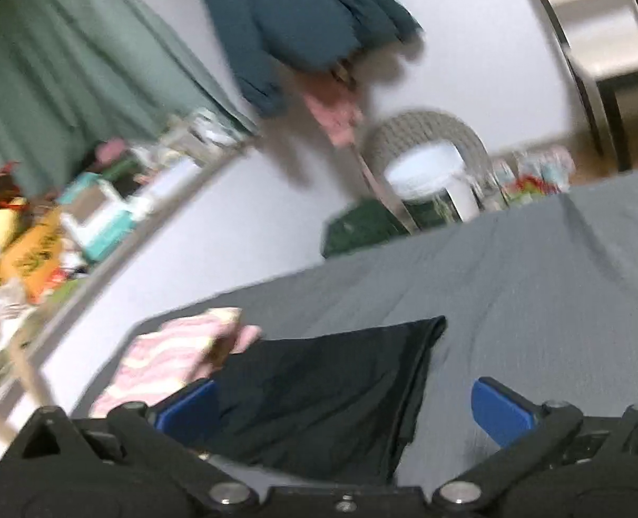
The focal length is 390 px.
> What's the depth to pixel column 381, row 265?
about 0.380 metres
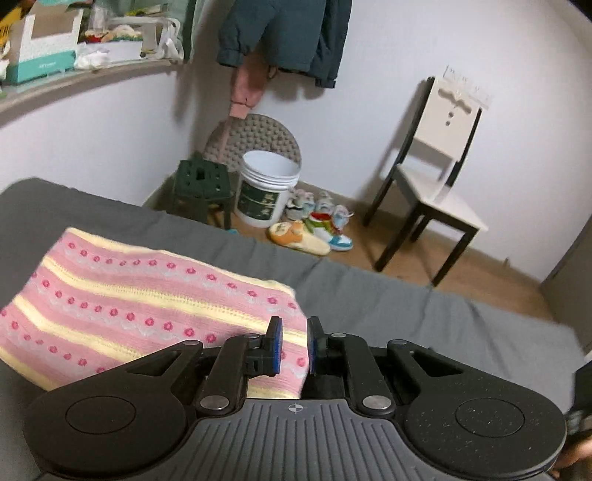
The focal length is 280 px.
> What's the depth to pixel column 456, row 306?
about 0.365 metres
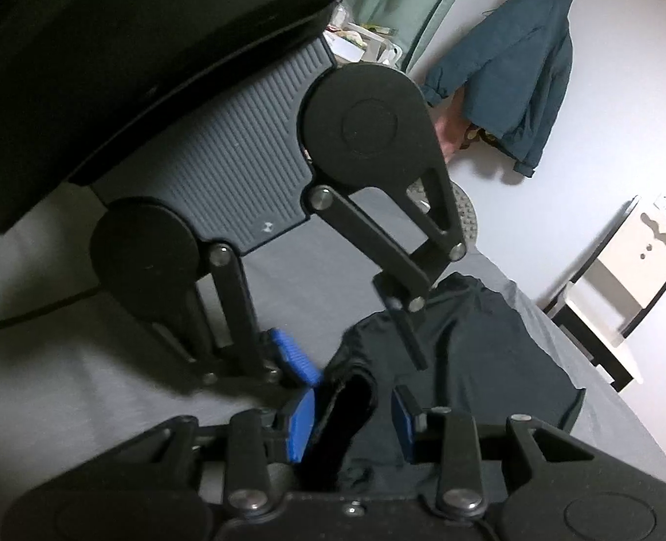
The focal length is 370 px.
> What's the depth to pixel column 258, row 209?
about 0.110 metres
